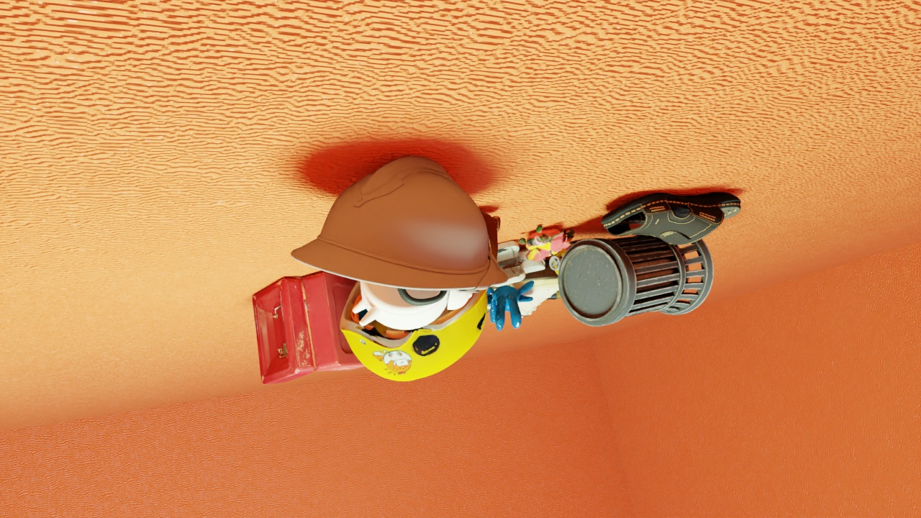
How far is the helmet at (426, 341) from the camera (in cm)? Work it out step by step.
Opposite edges: (340, 329), (481, 333)
Physical size parallel to the image plane ≈ 22.1 cm
Size in pixels = √((481 - 340)² + (333 - 329)²) = 141 px
Focal length ≈ 660 px
Distance = focal length × physical size / size in pixels = 660 × 22.1 / 141 = 103.4 cm
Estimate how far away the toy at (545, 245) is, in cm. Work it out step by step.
Opposite edges: (518, 241), (571, 241)
Physical size parallel to the image plane ≈ 8.5 cm
Size in pixels = 571 - 518 = 53 px
Distance = focal length × physical size / size in pixels = 660 × 8.5 / 53 = 105.8 cm
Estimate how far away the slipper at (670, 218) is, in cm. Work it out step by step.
Opposite edges: (603, 216), (736, 214)
Physical size parallel to the image plane ≈ 20.6 cm
Size in pixels = √((736 - 603)² + (216 - 214)²) = 133 px
Distance = focal length × physical size / size in pixels = 660 × 20.6 / 133 = 102.2 cm
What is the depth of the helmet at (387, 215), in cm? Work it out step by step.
Opposite edges: (291, 253), (495, 252)
Physical size parallel to the image plane ≈ 21.0 cm
Size in pixels = √((495 - 291)² + (253 - 252)²) = 204 px
Distance = focal length × physical size / size in pixels = 660 × 21.0 / 204 = 67.9 cm
